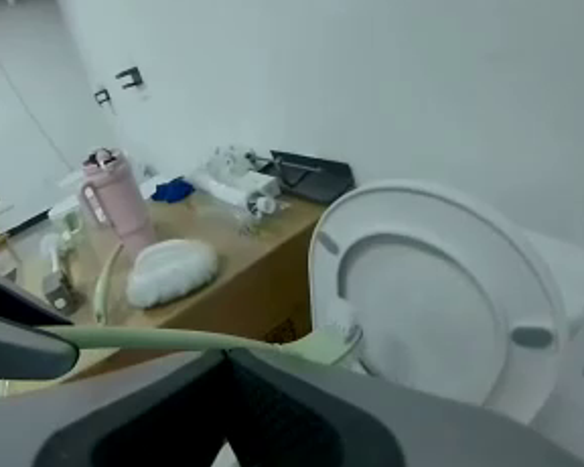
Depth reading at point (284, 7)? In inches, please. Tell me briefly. Approximately 21.8 inches.
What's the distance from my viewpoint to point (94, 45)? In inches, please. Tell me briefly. 69.4 inches, roughly.
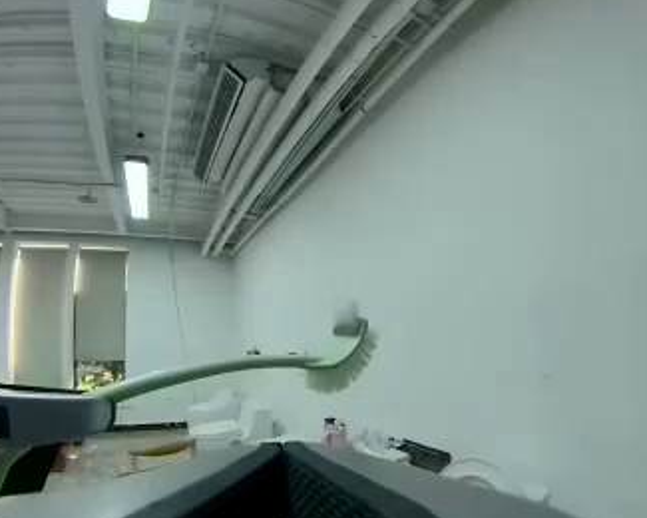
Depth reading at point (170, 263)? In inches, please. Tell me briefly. Approximately 161.5 inches.
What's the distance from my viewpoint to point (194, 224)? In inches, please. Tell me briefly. 164.5 inches, roughly.
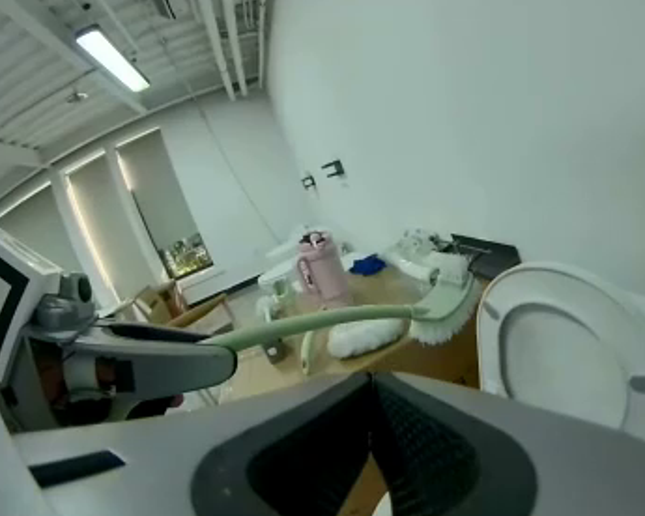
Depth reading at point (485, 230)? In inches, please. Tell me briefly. Approximately 28.3 inches.
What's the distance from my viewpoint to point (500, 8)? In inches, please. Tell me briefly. 14.2 inches, roughly.
